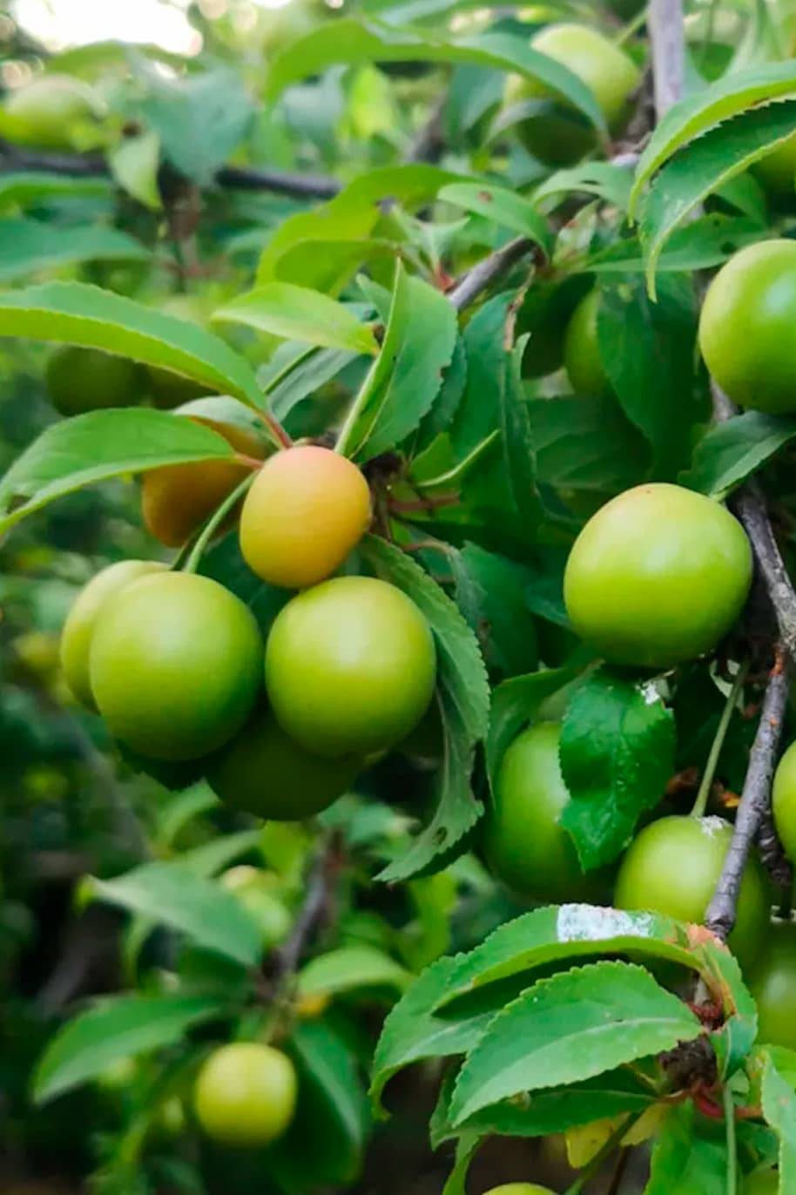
Prompt: would the small unripe fruit at pixel [657, 576] be more than 1.6 cm across
(A) Yes (B) No
Response: A

Prompt: Please estimate the real-world length of the serrated leaf at pixel [424, 49], taking its longest visible dimension.
(A) 14.3 cm (B) 6.9 cm
Response: B

Prompt: Can you see whether the green leaf at pixel [455, 712] or the serrated leaf at pixel [424, 49] is farther from the camera?
(A) the green leaf (B) the serrated leaf
Response: B

Prompt: From this photo, how wide is the cluster of plums?
(A) 5.4 cm (B) 2.6 cm (C) 3.7 cm (D) 7.8 cm
Response: A

